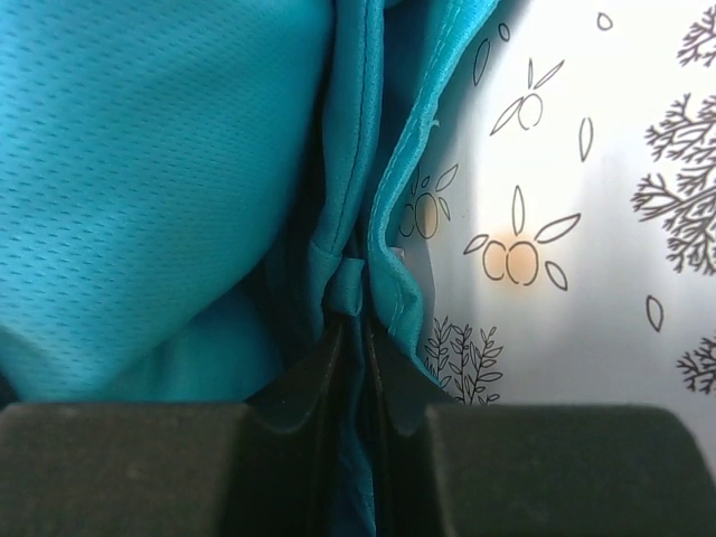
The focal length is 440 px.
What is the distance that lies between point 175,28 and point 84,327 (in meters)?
0.055

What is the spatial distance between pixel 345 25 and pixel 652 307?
9.2cm

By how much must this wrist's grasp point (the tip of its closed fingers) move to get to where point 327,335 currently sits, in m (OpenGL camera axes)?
(-0.008, 0.002, 0.023)

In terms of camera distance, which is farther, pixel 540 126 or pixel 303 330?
pixel 303 330

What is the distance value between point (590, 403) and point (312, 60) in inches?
3.80

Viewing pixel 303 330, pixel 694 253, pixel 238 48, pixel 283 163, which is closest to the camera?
pixel 694 253

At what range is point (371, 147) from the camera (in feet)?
0.381

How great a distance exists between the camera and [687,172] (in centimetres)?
6.5

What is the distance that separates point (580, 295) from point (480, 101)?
0.051m

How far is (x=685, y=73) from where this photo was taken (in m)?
0.064

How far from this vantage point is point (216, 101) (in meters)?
0.087

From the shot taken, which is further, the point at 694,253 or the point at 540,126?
the point at 540,126

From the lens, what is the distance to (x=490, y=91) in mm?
99

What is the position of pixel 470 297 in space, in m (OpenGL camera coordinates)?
(0.028, -0.006, -0.109)

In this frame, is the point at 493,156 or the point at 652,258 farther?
the point at 493,156

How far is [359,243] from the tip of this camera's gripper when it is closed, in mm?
33

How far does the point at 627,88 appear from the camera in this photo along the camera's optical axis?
72 millimetres

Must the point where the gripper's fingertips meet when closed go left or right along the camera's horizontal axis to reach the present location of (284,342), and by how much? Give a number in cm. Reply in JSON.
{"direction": "left", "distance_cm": 2.4}

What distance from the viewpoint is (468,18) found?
96 millimetres

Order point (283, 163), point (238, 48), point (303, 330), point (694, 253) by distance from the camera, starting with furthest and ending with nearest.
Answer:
1. point (303, 330)
2. point (283, 163)
3. point (238, 48)
4. point (694, 253)

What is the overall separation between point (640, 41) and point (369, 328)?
90 mm

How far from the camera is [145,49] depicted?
0.243 ft

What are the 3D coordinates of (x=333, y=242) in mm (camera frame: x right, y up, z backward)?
(-7, 9, -125)

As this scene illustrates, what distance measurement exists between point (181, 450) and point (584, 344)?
7.4cm

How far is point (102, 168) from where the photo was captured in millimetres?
75

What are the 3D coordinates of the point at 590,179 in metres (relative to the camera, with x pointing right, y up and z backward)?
(0.042, 0.017, -0.079)
